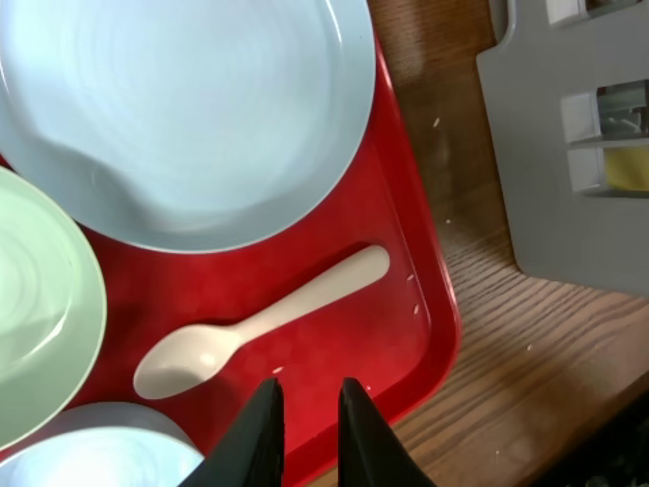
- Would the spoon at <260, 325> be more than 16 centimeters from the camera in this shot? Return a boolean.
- True
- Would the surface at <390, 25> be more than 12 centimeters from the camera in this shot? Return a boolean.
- True
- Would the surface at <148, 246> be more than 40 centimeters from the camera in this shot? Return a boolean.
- False
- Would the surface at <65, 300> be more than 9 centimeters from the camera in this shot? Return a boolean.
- True
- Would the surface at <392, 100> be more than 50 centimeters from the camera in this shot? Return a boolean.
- False
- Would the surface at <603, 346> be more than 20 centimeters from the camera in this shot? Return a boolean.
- True
